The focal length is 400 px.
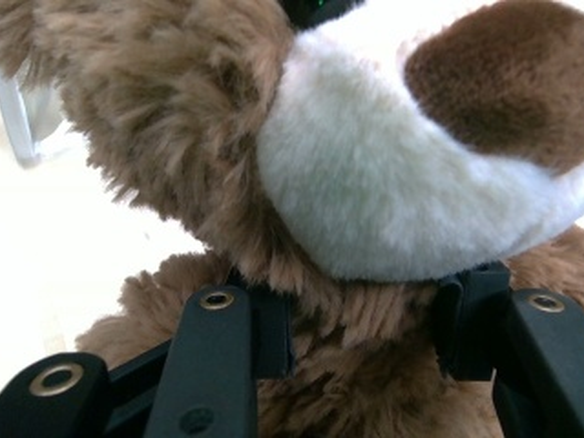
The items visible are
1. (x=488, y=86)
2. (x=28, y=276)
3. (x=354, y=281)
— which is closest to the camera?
(x=488, y=86)

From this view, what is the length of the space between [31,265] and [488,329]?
242 millimetres

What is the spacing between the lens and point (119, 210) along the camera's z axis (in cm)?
25.3

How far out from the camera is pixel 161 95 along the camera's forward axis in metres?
0.076

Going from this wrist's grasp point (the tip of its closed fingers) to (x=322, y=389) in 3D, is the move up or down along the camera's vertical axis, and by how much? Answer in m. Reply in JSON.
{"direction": "down", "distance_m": 0.028}

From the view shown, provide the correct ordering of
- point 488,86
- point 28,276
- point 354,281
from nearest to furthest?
point 488,86, point 354,281, point 28,276

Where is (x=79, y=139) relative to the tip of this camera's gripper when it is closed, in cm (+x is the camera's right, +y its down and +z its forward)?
(-15.9, -6.0, 16.2)

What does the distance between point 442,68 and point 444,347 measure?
54mm

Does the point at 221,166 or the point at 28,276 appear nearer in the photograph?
the point at 221,166

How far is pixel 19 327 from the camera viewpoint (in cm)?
21.6

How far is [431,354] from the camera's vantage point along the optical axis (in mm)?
84

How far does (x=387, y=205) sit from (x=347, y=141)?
1.3cm

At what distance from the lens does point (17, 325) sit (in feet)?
0.710

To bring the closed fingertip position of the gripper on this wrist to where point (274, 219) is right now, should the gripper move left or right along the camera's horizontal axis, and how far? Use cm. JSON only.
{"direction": "left", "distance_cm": 2.2}

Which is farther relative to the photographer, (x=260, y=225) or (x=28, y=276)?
(x=28, y=276)

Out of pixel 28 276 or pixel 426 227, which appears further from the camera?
pixel 28 276

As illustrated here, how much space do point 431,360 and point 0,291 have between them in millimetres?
233

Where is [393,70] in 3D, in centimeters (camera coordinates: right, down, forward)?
(1.7, -2.4, 6.3)

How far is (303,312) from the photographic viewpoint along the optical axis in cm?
8.2

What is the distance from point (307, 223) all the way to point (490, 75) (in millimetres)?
39

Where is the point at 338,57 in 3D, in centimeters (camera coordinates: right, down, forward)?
(0.8, -2.7, 6.6)

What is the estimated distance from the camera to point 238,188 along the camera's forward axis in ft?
0.249

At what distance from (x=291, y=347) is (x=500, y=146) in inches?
2.12

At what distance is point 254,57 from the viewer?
6.9 cm

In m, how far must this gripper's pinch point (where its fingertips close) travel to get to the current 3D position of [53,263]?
0.195

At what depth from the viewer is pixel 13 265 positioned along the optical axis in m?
0.231

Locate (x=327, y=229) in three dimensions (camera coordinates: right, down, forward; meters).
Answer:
(0.007, 0.002, 0.073)
